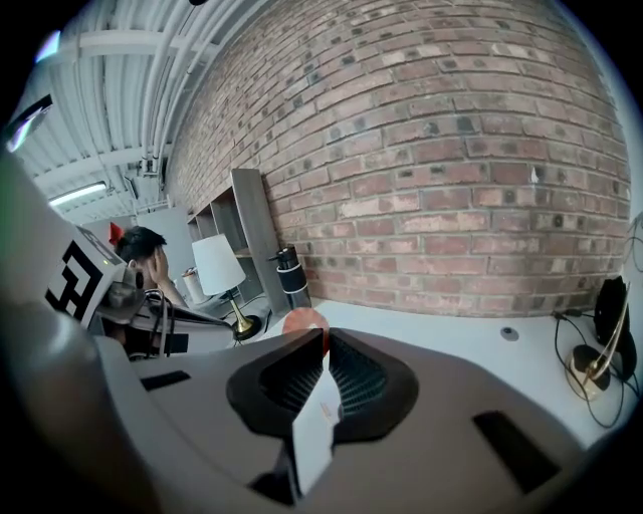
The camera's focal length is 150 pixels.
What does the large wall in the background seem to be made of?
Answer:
The wall seems to be made of reddish bricks joined with mortar.
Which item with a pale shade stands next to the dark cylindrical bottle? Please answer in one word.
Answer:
Lamp
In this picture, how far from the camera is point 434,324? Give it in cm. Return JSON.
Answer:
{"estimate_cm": 36.3}
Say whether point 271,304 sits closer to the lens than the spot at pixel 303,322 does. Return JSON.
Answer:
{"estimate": false}
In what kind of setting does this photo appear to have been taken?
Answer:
The photo appears to have been taken in an indoor workspace with exposed pipes on the ceiling.
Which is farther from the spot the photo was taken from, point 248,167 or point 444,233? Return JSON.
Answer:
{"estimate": "point 248,167"}
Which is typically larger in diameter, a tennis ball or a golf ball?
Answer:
A tennis ball is typically larger in diameter than a golf ball.
